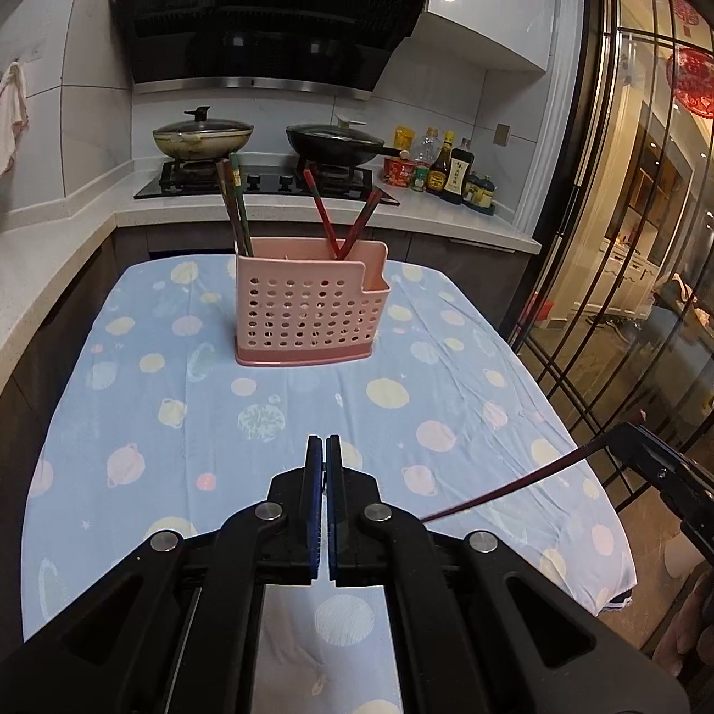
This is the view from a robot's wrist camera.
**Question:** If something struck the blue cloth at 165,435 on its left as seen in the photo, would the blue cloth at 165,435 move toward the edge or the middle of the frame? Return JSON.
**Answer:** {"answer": "the middle"}

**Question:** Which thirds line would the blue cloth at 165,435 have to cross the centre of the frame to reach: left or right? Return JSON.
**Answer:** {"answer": "right"}

